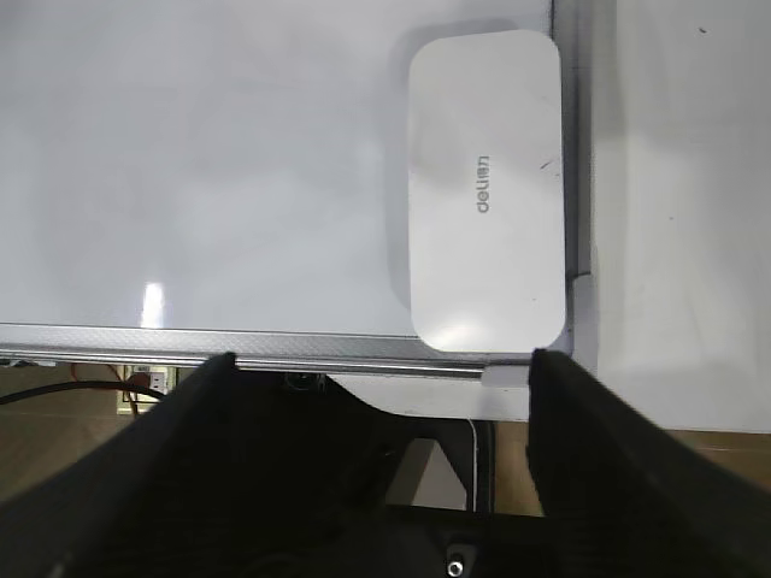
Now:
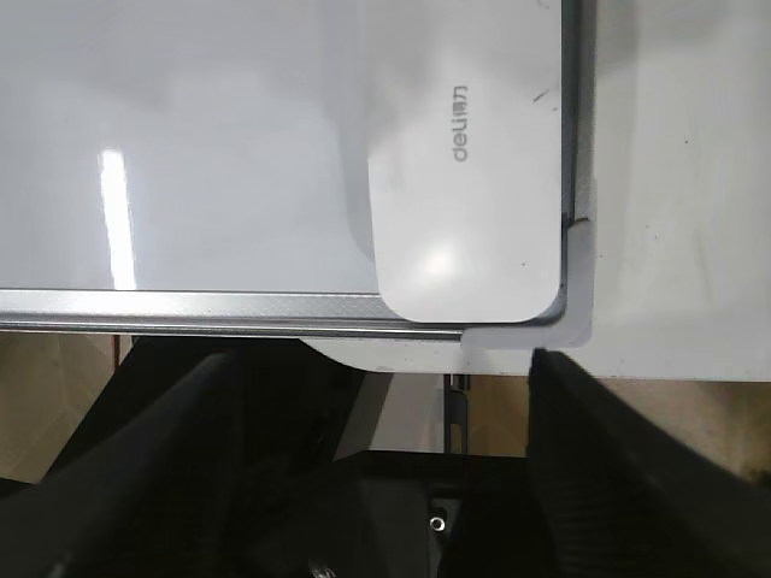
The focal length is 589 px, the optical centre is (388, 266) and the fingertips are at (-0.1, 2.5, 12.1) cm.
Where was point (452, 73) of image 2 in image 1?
[477, 145]
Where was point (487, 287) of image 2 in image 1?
[502, 320]
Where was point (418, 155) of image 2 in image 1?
[448, 208]
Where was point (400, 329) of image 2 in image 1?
[427, 366]
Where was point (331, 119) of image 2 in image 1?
[376, 194]
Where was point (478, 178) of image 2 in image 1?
[497, 228]
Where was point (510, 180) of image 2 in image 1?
[522, 227]
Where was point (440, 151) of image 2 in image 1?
[466, 205]
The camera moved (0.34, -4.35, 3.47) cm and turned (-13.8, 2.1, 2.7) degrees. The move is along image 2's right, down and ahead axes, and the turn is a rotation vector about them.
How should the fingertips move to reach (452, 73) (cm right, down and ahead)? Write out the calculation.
Match in image 1: (477, 145)
Lens distortion: small
Corrected for the turn = (477, 145) rotated by (13.8, -2.1, -2.7) degrees = (452, -17)
Shift in y = -17 − 73 = -90 px
Pixels from centre = -17 − 266 = -283 px
Depth = (focal length × move down − pixels from centre × move ahead) ÷ shift = (589 × (-4.35) − (-283) × 3.47) ÷ (-90) = (-2562.15 − (-982.01)) ÷ (-90) = -1580.14 ÷ (-90) = 17.6 cm
Right of the camera = (x − centre x) × depth ÷ focal length = (452 − 388) × 17.6 ÷ 589 = 1.9 cm
Down from the camera = (y − centre y) × depth ÷ focal length = (73 − 266) × 17.6 ÷ 589 = -5.8 cm
Offset = (right, down, depth) − fingertips = (1.9, -5.8, 17.6) − (-0.1, 2.5, 12.1) = (2.0, -8.3, 5.5) cm
Between the fingers? no
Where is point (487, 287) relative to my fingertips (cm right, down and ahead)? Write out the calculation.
Match in image 1: (502, 320)
Lens distortion: small
Corrected for the turn = (502, 320) rotated by (13.8, -2.1, -2.7) degrees = (480, 173)
Shift in y = 173 − 287 = -114 px
Pixels from centre = 173 − 266 = -93 px
Depth = (focal length × move down − pixels from centre × move ahead) ÷ shift = (589 × (-4.35) − (-93) × 3.47) ÷ (-114) = (-2562.15 − (-322.71)) ÷ (-114) = -2239.44 ÷ (-114) = 19.6 cm
Right of the camera = (x − centre x) × depth ÷ focal length = (487 − 388) × 19.6 ÷ 589 = 3.3 cm
Down from the camera = (y − centre y) × depth ÷ focal length = (287 − 266) × 19.6 ÷ 589 = 0.7 cm
Offset = (right, down, depth) − fingertips = (3.3, 0.7, 19.6) − (-0.1, 2.5, 12.1) = (3.4, -1.8, 7.5) cm
Between the fingers? no
